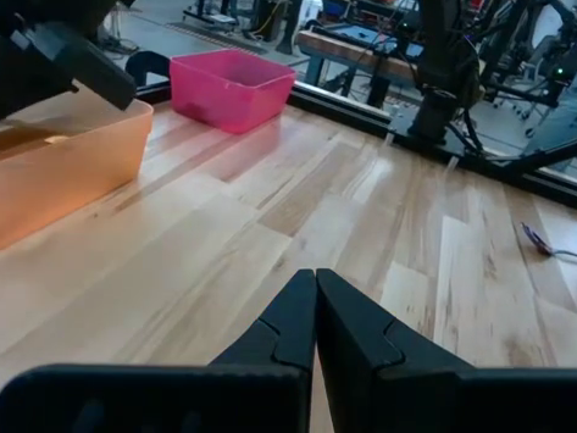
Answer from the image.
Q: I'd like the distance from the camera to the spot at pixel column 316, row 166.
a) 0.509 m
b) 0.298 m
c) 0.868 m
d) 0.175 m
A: a
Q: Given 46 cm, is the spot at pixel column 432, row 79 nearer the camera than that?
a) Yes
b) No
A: b
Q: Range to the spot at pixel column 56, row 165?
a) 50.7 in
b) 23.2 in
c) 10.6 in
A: c
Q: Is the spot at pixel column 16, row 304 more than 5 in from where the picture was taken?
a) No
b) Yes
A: b
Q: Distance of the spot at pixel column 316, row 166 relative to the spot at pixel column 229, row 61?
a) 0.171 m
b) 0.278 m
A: b
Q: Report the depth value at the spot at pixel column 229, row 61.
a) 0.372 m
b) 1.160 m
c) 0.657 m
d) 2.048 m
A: c
